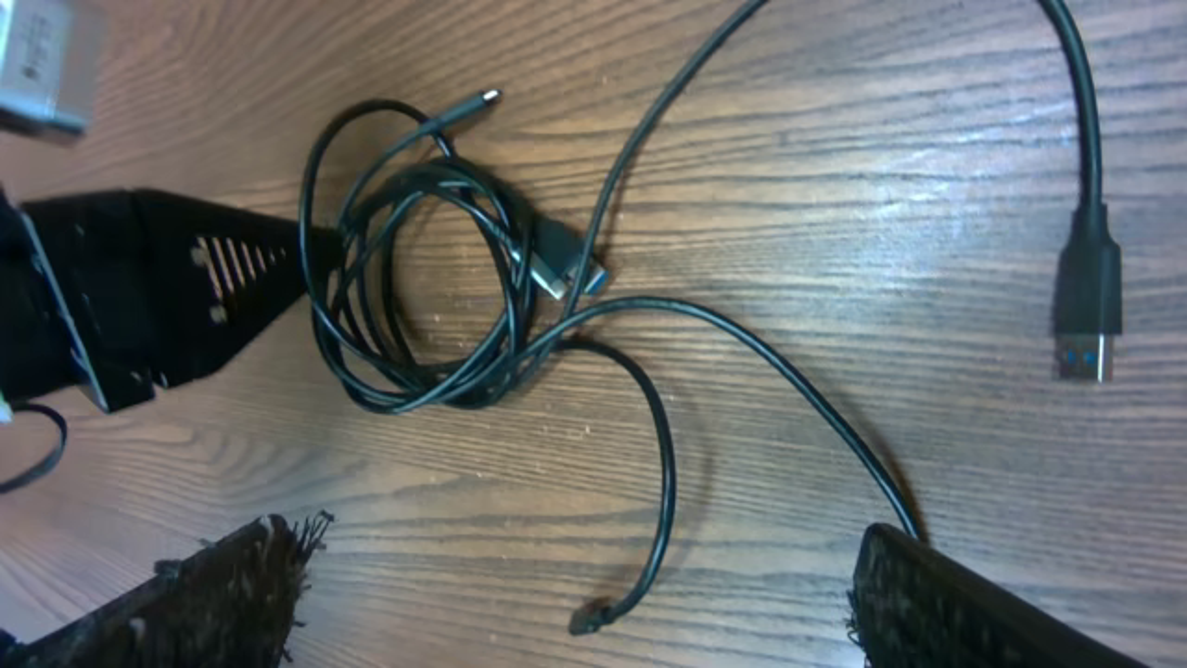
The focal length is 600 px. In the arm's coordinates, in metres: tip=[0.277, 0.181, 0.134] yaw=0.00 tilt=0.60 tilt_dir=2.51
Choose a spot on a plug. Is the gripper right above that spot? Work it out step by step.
Plug: at (1089, 260)
Where the gripper would land: (780, 396)
Offset right in the image ≈ 0.086 m
Offset up in the image ≈ 0.049 m
Image right, in the arm's axes = (cos(yaw), sin(yaw)) = (cos(0.00), sin(0.00)) = (1.000, 0.000)
Image up, in the arm's axes = (-sin(yaw), cos(yaw)) = (0.000, 1.000)
Move = offset right × image right + offset up × image up = 0.086 × (1.000, 0.000) + 0.049 × (0.000, 1.000) = (0.086, 0.049) m
Target = tip + move = (0.277, 0.181) + (0.086, 0.049) = (0.363, 0.230) m
Length of the move = √(0.086² + 0.049²) = 0.099 m
Lined up (within 0.02 m)? 0.099 ≥ 0.02, so no
